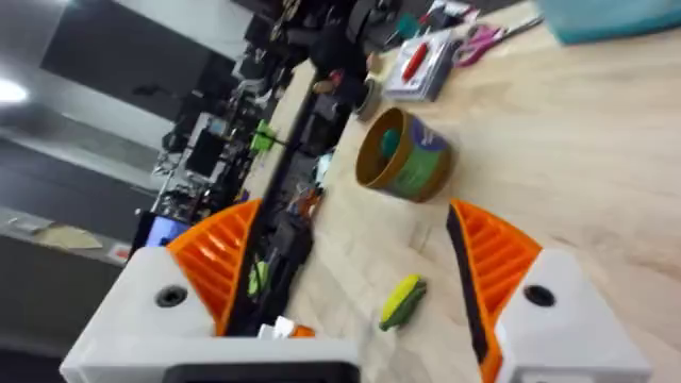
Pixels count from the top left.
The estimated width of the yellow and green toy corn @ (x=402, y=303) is 1.5 inches.
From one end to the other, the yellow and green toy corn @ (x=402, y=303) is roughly 3.6 inches.
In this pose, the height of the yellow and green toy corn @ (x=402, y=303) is 1.3 inches.
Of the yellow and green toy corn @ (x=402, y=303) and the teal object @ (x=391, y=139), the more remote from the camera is the teal object.
